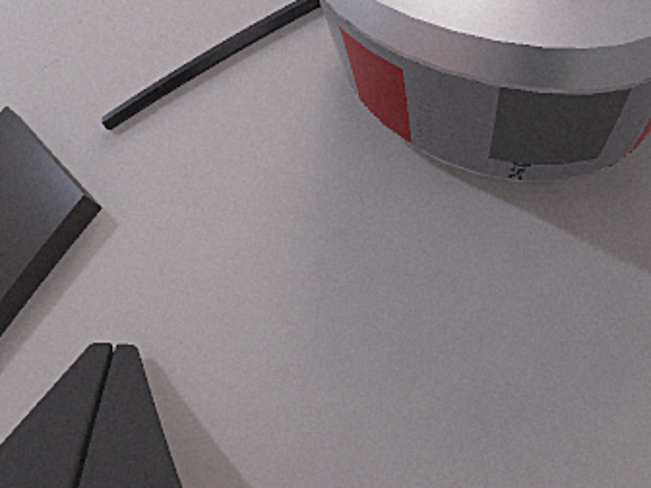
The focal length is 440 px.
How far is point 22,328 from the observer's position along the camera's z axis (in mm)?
96

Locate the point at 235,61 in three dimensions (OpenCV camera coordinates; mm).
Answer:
(-24, -51, 112)

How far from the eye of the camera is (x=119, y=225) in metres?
0.101

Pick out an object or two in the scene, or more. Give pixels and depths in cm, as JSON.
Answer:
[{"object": "can", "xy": [506, 8], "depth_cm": 5.5}]

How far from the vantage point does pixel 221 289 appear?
8.9 centimetres

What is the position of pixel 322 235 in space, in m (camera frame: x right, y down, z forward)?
(-0.001, -0.002, 0.088)

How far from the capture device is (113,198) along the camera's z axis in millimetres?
104

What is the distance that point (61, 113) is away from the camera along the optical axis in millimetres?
124

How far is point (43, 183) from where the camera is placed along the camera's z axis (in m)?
0.102

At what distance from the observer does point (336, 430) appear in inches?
2.92

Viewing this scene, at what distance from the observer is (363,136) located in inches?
3.71
